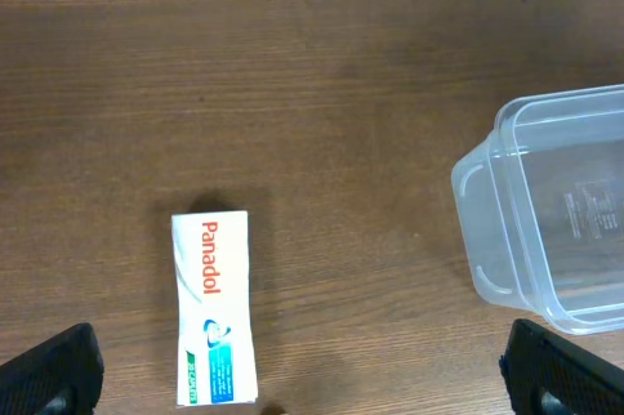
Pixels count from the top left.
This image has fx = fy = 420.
Horizontally, the container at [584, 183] is offset from the gripper to the right.
Looking through the camera, the container is about 33.7 centimeters away.
